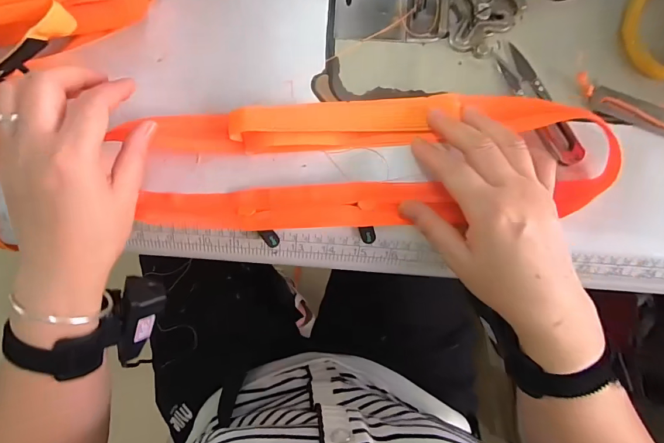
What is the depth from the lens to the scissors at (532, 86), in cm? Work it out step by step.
Edges: (499, 45), (575, 164)
True size parallel to the image plane ≈ 10.6 cm
Size in the image = √((575 - 499)² + (164 - 45)²) = 141 px
Focal length ≈ 380 px
Distance = focal length × true size / size in the image = 380 × 10.6 / 141 = 28.6 cm
